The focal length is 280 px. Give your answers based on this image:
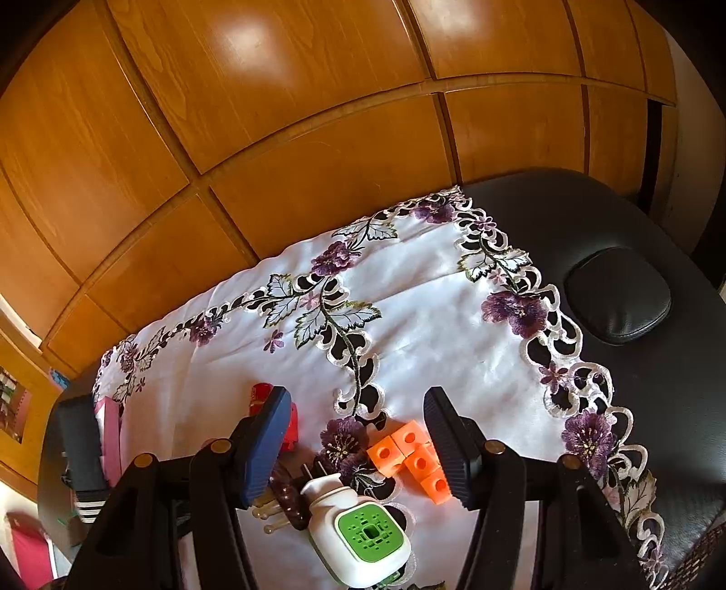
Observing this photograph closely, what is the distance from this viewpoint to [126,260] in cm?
38.8

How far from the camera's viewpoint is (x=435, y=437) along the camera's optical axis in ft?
0.319

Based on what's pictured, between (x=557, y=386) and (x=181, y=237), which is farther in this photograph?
(x=181, y=237)

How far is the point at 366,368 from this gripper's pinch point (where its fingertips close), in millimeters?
112

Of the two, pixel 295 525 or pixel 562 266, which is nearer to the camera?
pixel 295 525

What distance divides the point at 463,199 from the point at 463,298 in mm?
182

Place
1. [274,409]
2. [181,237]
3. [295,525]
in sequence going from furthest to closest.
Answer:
[181,237] → [295,525] → [274,409]

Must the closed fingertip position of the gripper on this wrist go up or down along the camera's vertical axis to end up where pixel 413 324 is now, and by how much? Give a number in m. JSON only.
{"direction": "up", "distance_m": 0.029}

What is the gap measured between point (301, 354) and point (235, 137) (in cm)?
32.1

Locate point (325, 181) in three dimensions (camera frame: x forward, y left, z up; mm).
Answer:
(397, 49, 210)

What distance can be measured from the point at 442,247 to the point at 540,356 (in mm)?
165

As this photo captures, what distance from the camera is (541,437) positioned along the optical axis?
0.497ft

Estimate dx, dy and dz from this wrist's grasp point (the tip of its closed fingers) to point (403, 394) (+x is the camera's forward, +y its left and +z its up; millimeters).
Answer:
(85, -36, -25)

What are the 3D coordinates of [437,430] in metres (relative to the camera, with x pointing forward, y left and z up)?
(0.095, -0.030, -0.042)

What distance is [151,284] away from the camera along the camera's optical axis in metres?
0.441

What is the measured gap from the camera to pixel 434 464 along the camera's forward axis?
0.498 ft

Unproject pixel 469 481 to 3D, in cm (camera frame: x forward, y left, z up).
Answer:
(6.6, -3.2, -4.7)

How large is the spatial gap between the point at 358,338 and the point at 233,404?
0.489 ft

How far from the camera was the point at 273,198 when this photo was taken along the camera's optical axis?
0.398 metres

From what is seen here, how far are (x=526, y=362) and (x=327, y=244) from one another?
289mm

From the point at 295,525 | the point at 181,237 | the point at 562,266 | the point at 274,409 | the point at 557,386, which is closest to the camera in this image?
the point at 274,409

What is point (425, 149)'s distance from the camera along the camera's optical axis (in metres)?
0.382

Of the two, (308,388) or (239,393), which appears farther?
(239,393)

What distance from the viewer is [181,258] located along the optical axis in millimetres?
425

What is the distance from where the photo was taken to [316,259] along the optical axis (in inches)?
14.20

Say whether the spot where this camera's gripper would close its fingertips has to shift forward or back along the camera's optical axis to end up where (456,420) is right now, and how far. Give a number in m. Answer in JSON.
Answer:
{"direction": "back", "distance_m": 0.041}

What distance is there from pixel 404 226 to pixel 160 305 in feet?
1.640
